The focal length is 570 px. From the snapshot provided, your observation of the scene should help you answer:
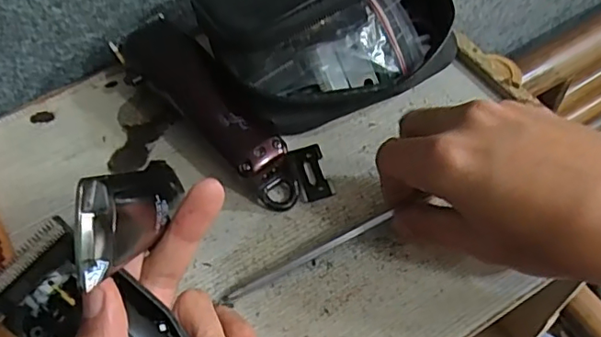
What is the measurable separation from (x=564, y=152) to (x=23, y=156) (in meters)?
0.341

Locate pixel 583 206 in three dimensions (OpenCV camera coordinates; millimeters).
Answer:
(114, 15, 225)

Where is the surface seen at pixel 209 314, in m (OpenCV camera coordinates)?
(-0.044, 0.070, 0.272)

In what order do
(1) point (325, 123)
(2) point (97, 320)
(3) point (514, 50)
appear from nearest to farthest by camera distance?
(2) point (97, 320) → (1) point (325, 123) → (3) point (514, 50)

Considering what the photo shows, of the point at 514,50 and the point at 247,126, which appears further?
the point at 514,50

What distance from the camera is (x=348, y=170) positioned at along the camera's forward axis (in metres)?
0.366

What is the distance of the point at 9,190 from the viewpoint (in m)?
0.376

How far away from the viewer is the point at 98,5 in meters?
0.430

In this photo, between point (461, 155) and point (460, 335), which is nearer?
point (461, 155)

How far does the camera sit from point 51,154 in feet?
1.288

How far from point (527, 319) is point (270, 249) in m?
0.334

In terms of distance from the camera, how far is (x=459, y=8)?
0.680m

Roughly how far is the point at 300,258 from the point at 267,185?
52 mm

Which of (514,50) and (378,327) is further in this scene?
(514,50)

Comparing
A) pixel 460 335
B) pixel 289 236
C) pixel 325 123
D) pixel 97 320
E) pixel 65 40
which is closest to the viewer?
pixel 97 320

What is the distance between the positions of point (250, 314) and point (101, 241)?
0.152 meters

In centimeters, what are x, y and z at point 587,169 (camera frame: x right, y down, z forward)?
(11.9, 0.0, 23.3)

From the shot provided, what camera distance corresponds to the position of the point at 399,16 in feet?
1.185

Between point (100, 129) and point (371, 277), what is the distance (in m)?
0.218

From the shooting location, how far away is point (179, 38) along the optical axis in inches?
15.56

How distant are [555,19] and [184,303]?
75.4cm

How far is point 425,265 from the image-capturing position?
0.327 metres

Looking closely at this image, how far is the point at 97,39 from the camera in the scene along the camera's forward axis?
0.448 meters
